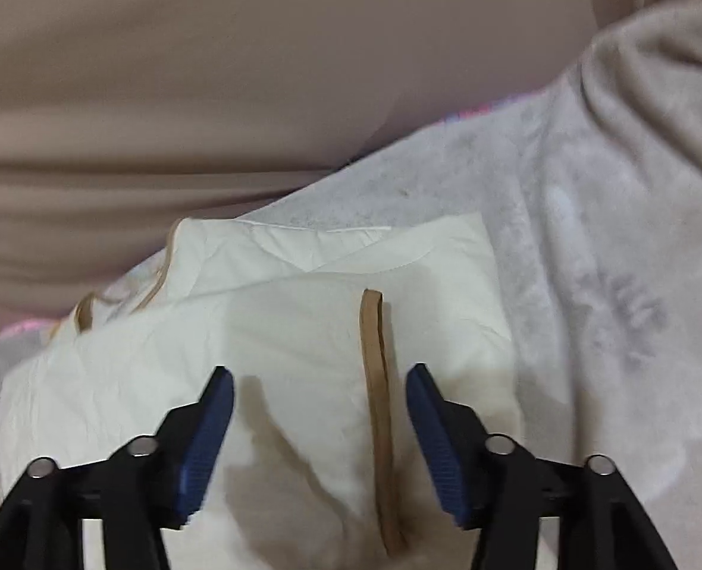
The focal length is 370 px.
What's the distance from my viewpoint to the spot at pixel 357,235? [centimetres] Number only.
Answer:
21.2
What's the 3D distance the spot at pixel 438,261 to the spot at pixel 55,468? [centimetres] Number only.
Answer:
16.6
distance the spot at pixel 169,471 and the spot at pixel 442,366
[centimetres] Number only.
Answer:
10.8
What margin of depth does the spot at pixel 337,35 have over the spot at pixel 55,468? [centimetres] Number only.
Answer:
14.2
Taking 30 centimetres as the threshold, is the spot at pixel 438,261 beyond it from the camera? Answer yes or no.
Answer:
No
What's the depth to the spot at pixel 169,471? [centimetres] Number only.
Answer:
6.6
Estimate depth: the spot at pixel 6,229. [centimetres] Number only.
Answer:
23.1
